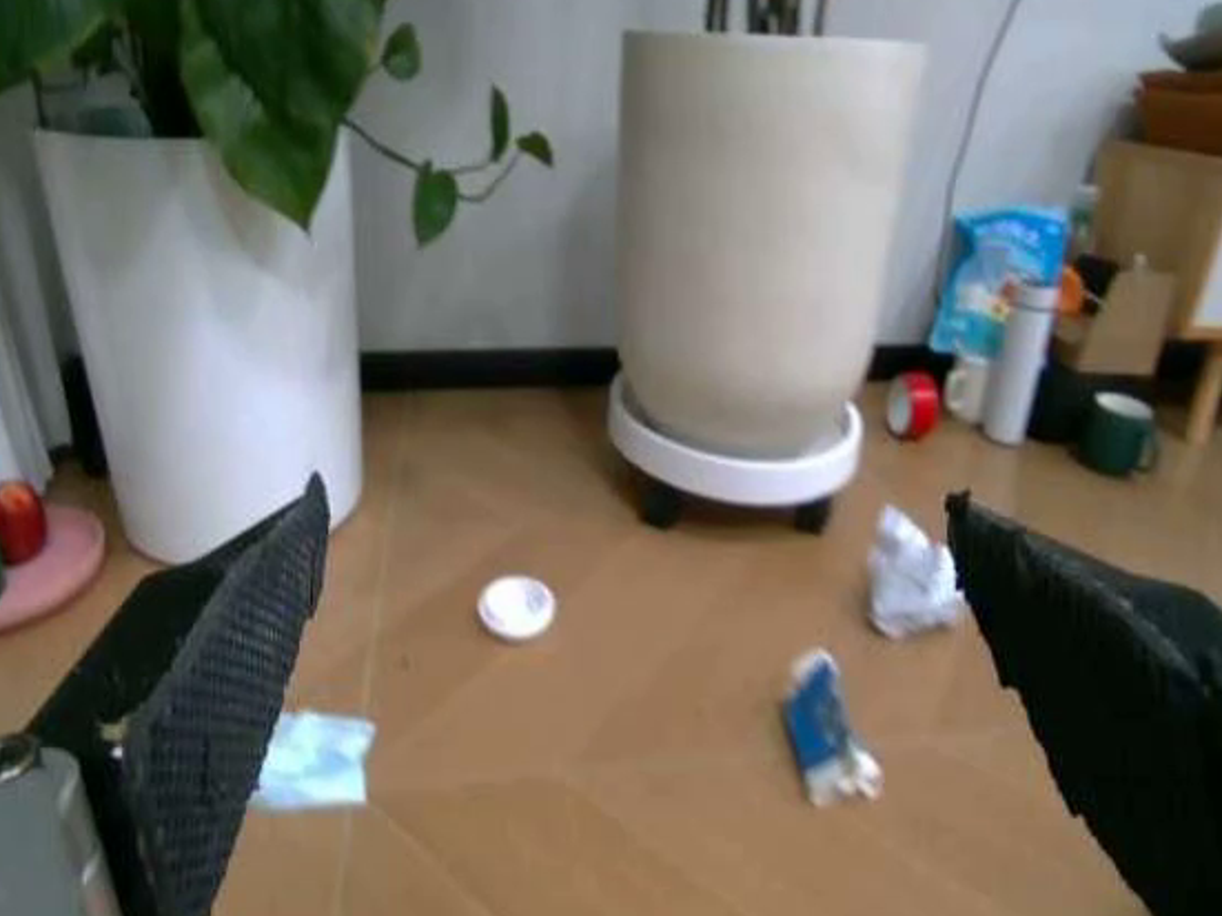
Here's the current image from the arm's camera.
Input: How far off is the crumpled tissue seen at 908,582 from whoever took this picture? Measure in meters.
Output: 0.906m
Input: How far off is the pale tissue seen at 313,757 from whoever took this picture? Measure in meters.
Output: 0.748m
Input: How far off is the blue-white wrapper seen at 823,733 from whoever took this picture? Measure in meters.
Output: 0.743m
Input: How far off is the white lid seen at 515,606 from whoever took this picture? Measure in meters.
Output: 0.922m
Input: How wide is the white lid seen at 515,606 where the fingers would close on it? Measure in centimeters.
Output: 10.2cm
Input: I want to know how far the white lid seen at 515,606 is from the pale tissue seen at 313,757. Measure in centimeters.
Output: 28.5cm
